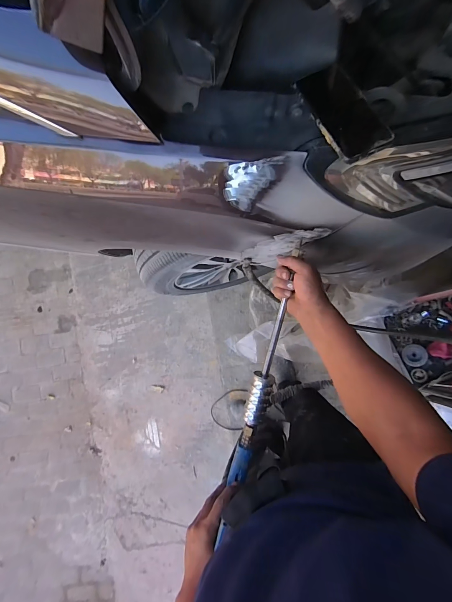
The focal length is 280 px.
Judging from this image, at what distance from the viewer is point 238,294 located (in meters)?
1.41

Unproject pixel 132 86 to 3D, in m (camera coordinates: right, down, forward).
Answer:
(-0.125, -0.286, 0.377)

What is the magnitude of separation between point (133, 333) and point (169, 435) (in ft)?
1.91

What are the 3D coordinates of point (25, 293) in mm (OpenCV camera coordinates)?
(-1249, -48, 1767)

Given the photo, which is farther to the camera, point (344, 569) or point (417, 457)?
point (417, 457)

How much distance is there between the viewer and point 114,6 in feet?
0.97

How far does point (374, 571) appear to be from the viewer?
0.22 m

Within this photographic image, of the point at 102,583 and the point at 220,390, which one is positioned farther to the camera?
the point at 102,583

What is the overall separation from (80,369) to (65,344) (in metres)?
0.19

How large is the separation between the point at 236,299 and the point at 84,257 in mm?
962

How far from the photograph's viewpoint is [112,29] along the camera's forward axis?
31.3cm

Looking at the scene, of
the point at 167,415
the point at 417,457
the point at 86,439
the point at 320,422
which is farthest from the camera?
the point at 86,439

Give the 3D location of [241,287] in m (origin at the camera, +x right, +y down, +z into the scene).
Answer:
(0.075, -0.065, 1.394)

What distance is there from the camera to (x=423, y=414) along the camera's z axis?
370mm

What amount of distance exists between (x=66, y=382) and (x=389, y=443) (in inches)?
71.49

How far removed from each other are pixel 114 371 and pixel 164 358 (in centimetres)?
33.5

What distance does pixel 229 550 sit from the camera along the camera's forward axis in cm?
33.0

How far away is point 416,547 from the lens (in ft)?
0.72

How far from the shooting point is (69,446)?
5.628 feet

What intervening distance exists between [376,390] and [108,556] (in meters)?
2.05

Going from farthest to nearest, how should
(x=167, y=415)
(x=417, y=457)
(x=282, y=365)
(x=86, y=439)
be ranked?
(x=86, y=439)
(x=167, y=415)
(x=282, y=365)
(x=417, y=457)

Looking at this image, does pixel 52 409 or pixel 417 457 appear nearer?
pixel 417 457

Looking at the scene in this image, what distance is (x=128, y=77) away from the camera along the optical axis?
370mm
